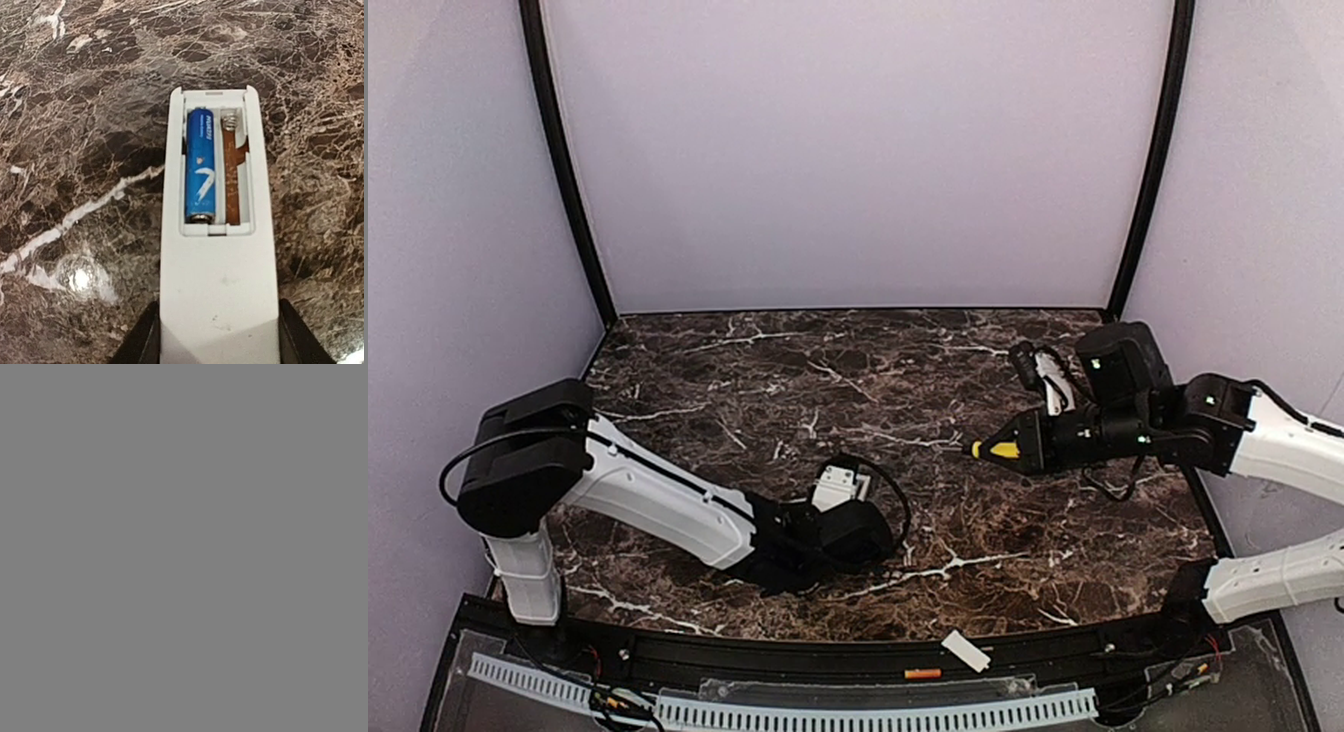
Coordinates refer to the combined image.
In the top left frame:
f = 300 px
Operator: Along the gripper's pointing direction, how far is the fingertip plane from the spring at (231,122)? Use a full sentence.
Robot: Depth-wise, along the approach, the spring at (231,122) lies in front of the fingers by 5.1 centimetres.
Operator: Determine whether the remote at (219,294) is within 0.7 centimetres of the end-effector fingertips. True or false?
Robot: False.
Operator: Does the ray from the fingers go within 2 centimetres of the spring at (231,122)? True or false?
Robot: False.
